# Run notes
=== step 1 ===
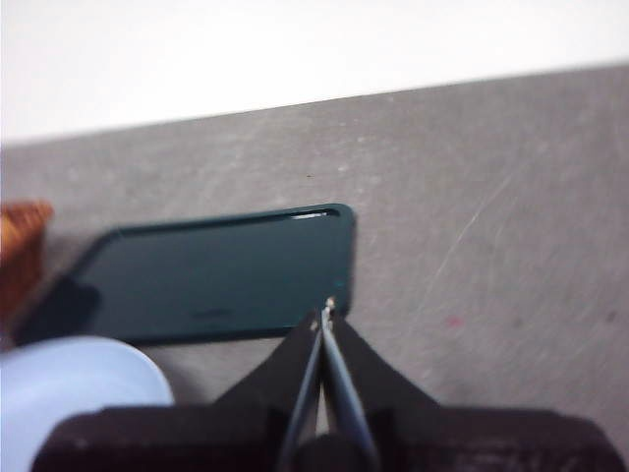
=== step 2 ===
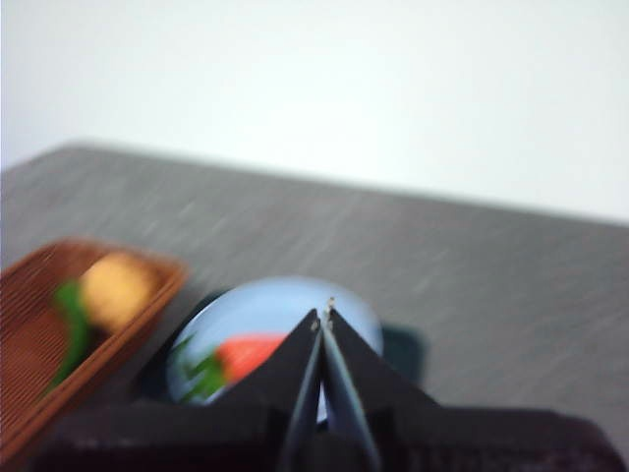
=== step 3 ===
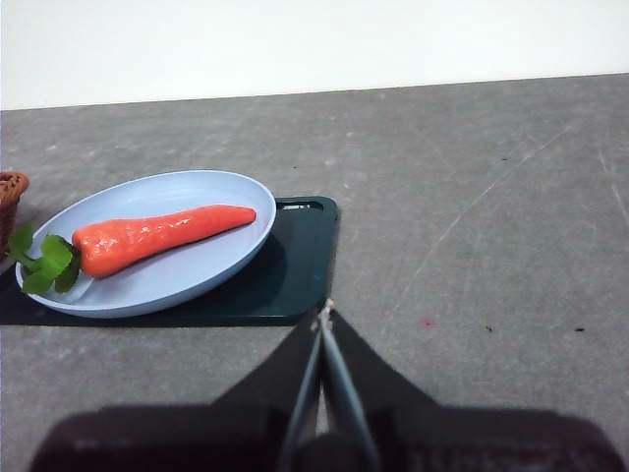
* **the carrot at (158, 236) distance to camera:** 340 millimetres.
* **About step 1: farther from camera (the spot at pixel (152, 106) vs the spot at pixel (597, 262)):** The spot at pixel (152, 106).
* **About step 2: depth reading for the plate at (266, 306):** 498 millimetres.
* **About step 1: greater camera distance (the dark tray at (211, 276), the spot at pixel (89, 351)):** The dark tray at (211, 276).
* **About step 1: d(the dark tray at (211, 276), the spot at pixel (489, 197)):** 252 millimetres.
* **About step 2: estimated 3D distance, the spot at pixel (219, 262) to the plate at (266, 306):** 135 millimetres.
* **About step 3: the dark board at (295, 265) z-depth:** 339 millimetres.
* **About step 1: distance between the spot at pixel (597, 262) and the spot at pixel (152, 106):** 716 millimetres.
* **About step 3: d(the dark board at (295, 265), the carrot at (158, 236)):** 107 millimetres.
